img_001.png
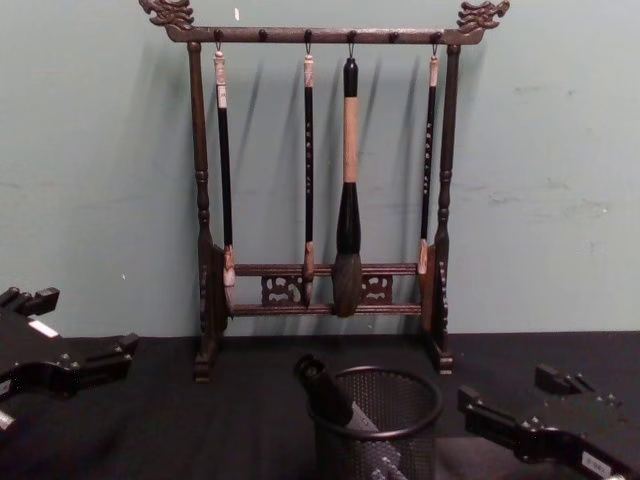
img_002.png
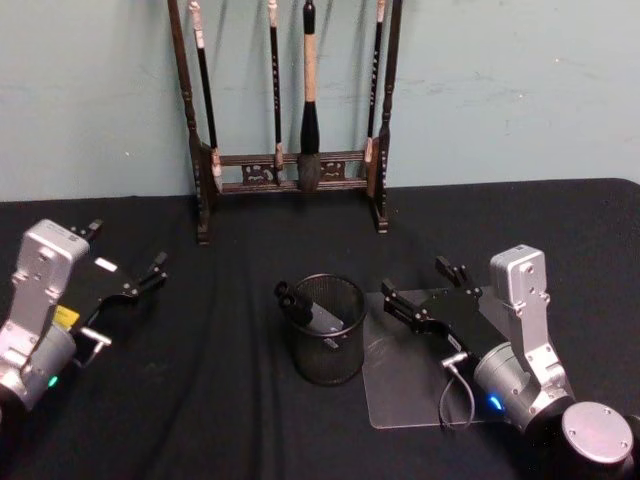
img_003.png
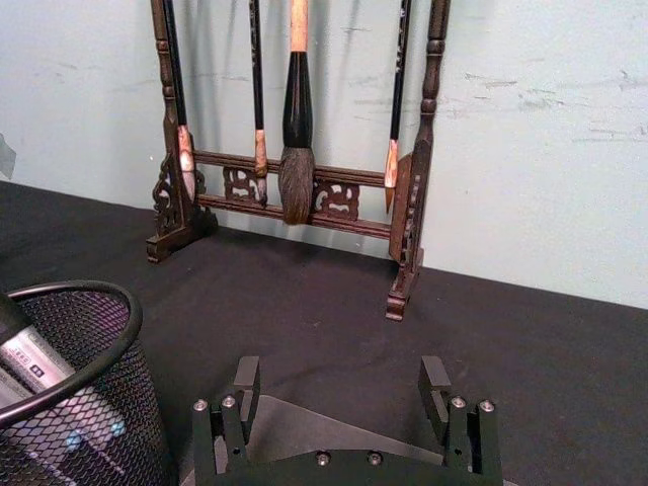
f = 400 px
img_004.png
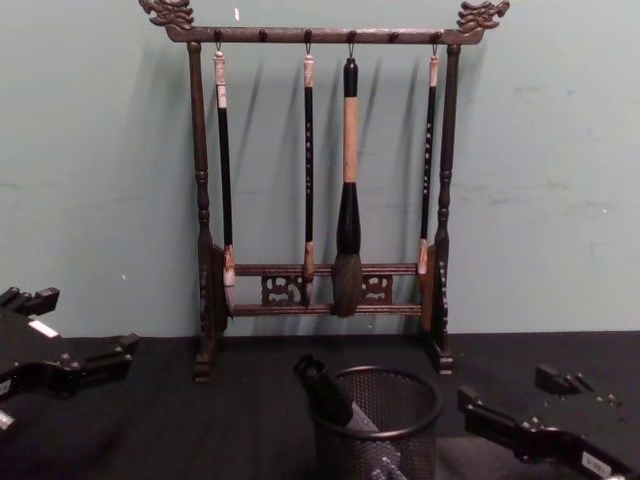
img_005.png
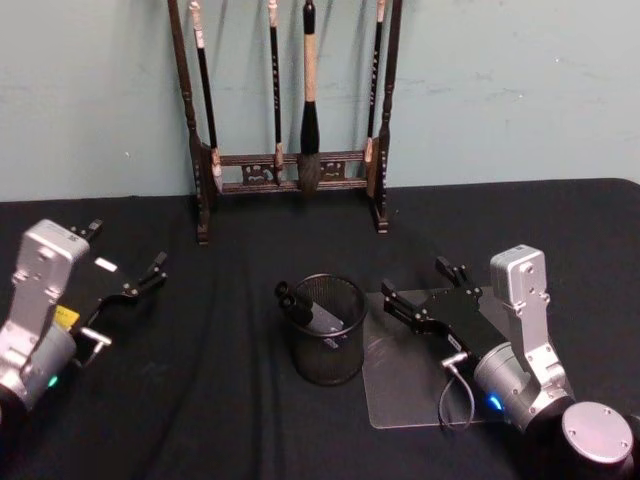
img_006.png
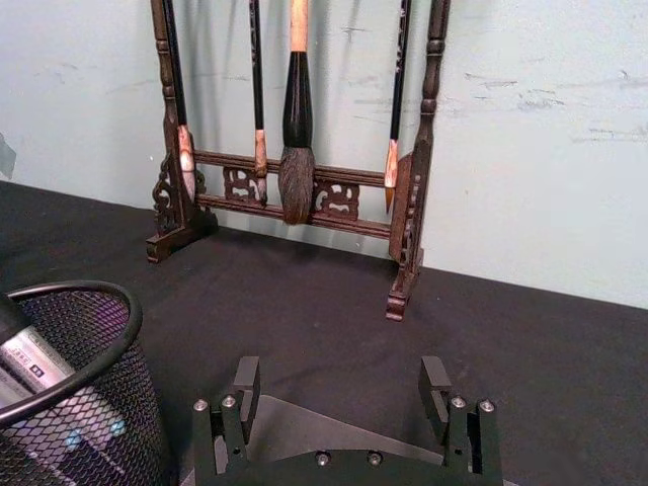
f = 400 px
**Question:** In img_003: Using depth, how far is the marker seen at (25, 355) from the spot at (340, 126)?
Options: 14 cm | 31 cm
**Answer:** 31 cm

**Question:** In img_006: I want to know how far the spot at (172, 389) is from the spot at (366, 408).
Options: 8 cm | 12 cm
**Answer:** 12 cm

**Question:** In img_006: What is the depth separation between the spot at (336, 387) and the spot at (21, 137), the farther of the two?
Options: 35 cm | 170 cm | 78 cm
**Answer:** 35 cm

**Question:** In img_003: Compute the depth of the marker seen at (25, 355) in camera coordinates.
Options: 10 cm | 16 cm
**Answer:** 16 cm

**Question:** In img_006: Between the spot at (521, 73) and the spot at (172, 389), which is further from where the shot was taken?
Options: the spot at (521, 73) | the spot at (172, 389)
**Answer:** the spot at (521, 73)

